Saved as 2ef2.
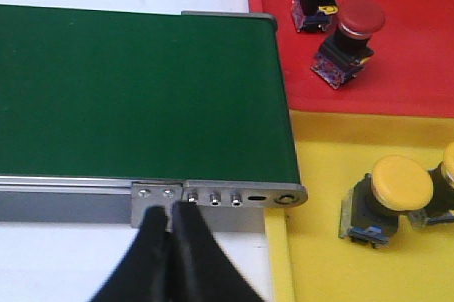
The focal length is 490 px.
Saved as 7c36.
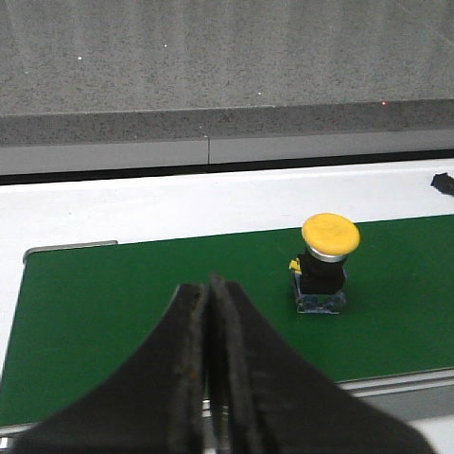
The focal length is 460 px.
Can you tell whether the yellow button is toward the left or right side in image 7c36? right
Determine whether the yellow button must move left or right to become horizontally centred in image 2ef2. left
